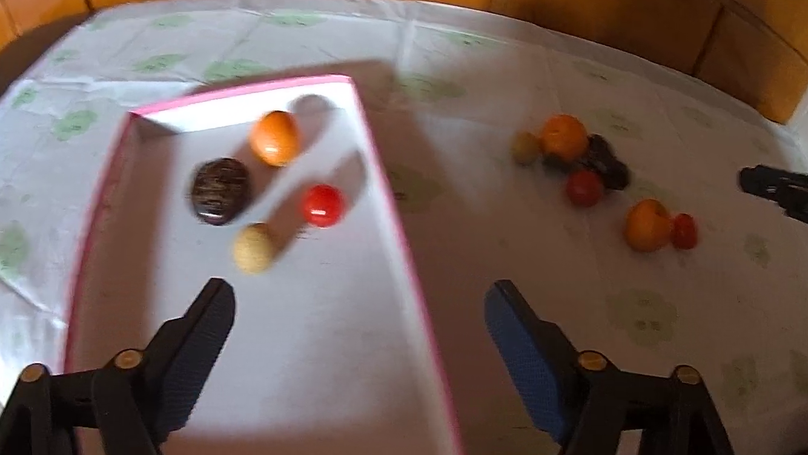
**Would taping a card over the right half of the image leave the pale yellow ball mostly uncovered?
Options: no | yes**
yes

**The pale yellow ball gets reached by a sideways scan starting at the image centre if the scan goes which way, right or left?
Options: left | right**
left

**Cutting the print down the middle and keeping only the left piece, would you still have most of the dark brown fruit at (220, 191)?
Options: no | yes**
yes

